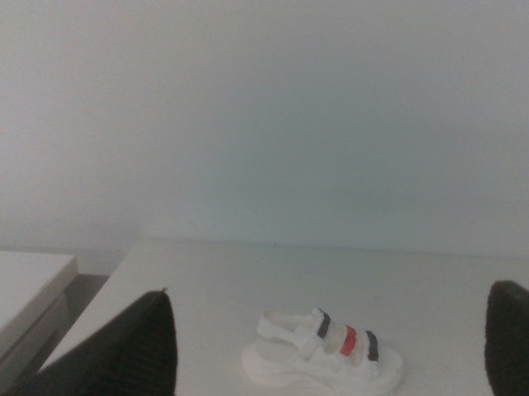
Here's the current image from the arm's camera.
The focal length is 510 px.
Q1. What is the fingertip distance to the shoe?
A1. The distance from the fingertips to the shoe is 30.3cm.

